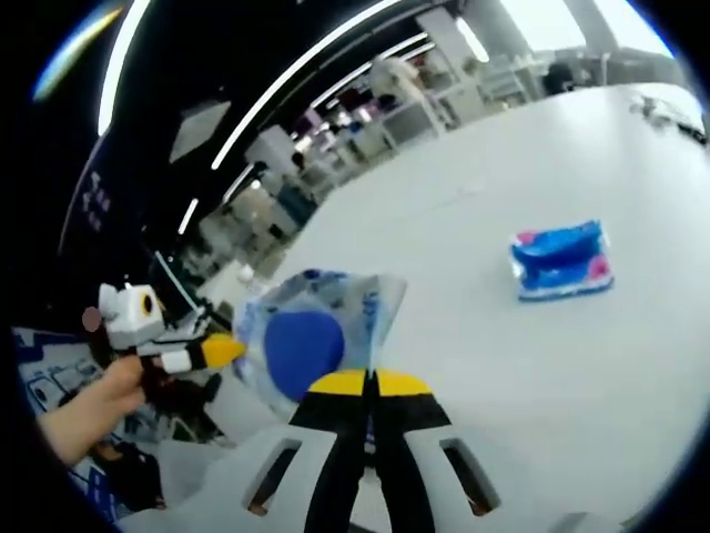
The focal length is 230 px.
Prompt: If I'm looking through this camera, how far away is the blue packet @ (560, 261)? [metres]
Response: 0.209 metres.

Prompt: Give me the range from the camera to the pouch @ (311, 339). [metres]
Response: 0.157 metres.

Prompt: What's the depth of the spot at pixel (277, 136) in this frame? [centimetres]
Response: 413.6 centimetres.

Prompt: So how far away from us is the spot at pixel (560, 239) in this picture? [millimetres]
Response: 218 millimetres.

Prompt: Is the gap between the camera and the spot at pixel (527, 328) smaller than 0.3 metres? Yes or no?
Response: Yes.

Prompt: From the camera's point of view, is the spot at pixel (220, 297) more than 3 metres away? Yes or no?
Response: No.

